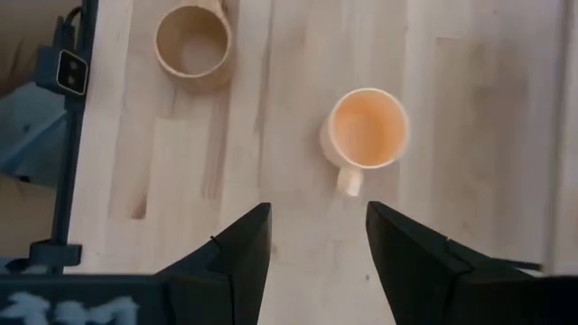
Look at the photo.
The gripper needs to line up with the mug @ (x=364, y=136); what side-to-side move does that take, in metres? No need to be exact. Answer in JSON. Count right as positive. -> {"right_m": 0.09}
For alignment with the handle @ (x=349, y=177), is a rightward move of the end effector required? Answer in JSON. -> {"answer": true}
